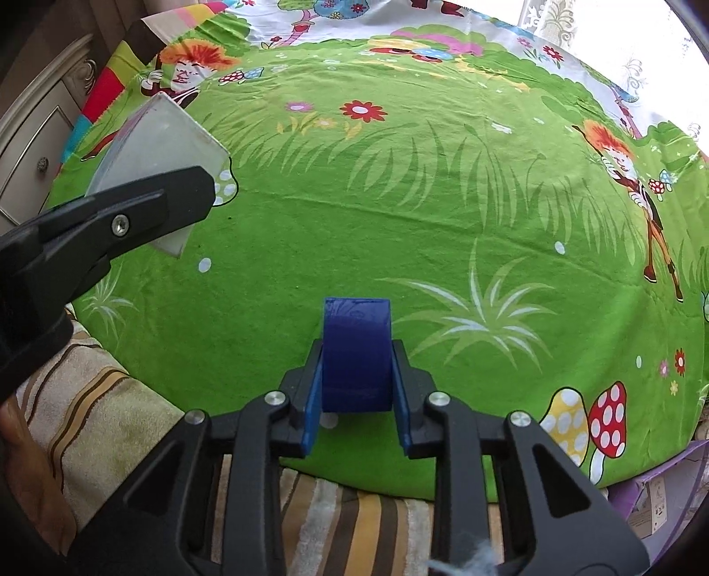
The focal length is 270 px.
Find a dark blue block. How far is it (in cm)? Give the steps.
Pixel: (358, 324)
Edge pixels: (322, 355), (391, 355)
Span in the image = 391 - 322 = 69 px
Physical span ≈ 2.7 cm
Distance from the camera = focal length · physical span / span in the image = 270 · 2.7 / 69 = 10.6 cm
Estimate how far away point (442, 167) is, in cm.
17.5
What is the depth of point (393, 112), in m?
0.201
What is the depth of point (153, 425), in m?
0.084
